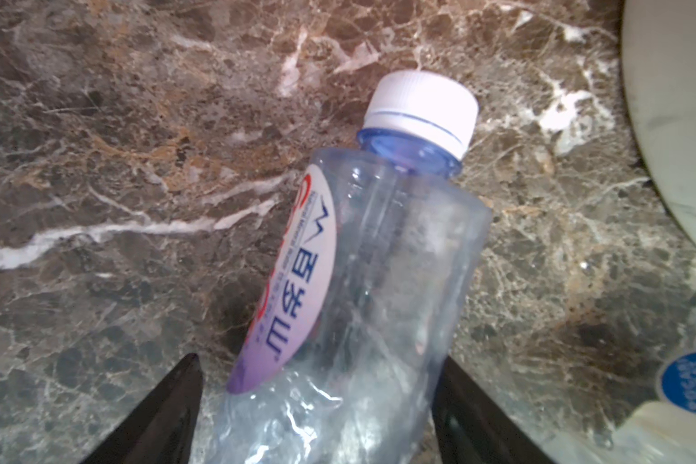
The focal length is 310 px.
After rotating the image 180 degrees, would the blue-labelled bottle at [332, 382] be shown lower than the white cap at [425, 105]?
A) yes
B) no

B)

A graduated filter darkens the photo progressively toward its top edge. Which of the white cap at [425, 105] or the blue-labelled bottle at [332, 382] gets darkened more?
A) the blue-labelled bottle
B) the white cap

B)

